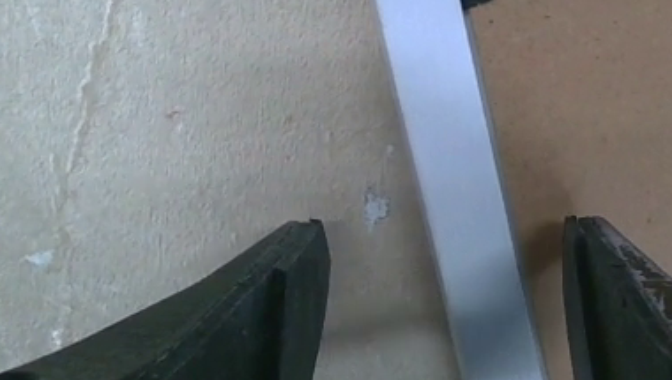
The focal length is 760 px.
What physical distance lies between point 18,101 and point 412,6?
7.5cm

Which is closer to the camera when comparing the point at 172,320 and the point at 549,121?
the point at 172,320

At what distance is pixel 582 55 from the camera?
0.474 ft

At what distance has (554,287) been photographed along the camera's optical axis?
157mm

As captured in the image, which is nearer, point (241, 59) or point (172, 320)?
point (172, 320)

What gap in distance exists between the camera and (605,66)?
14.5 cm

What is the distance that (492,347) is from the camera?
0.162m

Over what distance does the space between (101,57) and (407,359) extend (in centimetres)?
8.7

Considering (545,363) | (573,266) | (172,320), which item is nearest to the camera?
(172,320)

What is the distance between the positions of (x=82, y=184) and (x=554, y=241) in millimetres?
93

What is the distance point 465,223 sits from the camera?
0.511 feet

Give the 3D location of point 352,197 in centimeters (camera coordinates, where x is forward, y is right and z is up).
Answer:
(15.9, 0.4, -0.1)

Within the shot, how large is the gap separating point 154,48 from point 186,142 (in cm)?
1.9

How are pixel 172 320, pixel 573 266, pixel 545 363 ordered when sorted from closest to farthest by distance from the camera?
pixel 172 320
pixel 573 266
pixel 545 363

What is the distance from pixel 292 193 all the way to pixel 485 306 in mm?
46

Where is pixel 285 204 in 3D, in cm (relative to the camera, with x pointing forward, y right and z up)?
(15.9, -0.9, -0.3)

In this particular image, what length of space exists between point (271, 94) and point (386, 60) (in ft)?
0.077

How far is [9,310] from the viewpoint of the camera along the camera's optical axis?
0.535 feet

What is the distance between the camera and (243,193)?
0.158 m

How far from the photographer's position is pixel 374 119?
15.4cm

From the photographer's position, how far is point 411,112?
5.98 inches

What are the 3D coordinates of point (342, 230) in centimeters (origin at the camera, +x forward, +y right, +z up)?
(16.1, 0.2, -0.8)
